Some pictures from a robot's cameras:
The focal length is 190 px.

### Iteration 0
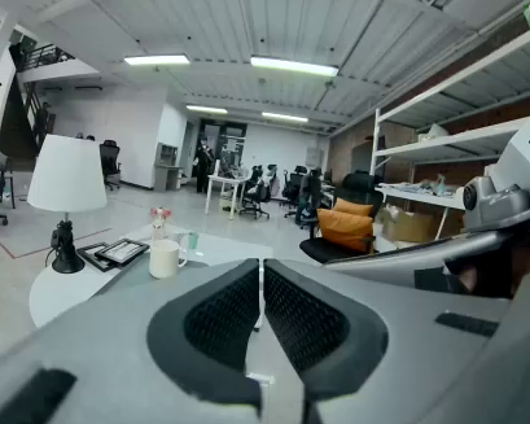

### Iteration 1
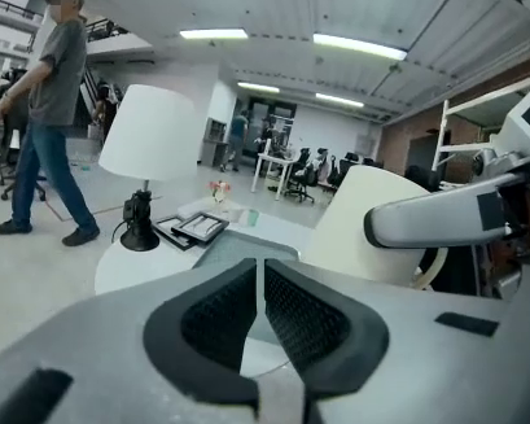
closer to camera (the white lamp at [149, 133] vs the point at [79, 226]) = the white lamp at [149, 133]
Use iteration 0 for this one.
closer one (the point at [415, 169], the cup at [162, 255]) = the cup at [162, 255]
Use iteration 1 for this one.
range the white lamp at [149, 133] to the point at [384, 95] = 5.28 metres
